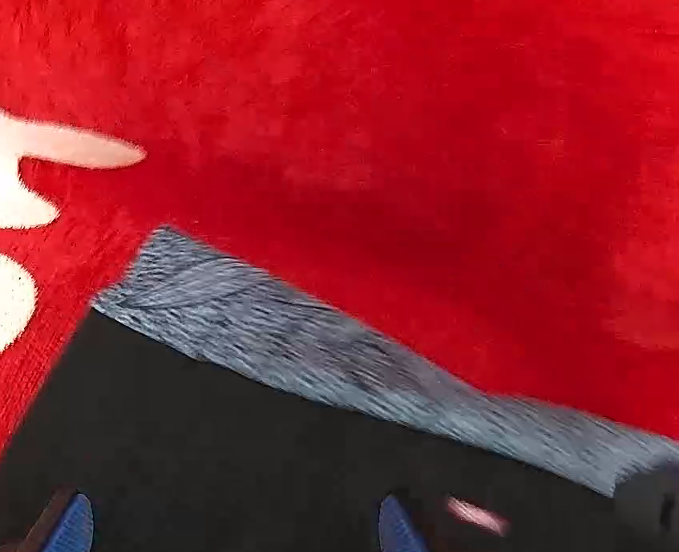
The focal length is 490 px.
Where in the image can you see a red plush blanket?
(310,58)

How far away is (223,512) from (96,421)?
50 mm

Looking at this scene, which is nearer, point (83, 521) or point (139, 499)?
point (83, 521)

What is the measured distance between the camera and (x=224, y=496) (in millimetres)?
140

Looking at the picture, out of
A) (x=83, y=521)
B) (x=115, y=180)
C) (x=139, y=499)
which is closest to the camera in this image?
(x=83, y=521)

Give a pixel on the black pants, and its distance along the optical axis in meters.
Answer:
(230, 499), 0.140 meters

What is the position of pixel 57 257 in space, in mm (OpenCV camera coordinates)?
(-126, -12, 200)

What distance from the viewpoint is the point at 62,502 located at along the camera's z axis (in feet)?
0.275

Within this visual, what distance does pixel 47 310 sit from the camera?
0.605ft

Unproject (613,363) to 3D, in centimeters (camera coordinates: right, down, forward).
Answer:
(13.0, 3.3, 20.3)

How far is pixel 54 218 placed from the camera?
210 millimetres

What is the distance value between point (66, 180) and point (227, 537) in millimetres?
182

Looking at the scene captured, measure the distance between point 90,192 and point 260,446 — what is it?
149 mm

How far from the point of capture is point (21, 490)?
114 mm

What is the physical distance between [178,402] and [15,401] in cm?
7.3

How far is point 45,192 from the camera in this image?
0.215m

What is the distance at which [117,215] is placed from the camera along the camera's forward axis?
0.217m

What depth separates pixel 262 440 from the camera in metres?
0.156

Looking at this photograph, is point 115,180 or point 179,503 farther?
point 115,180
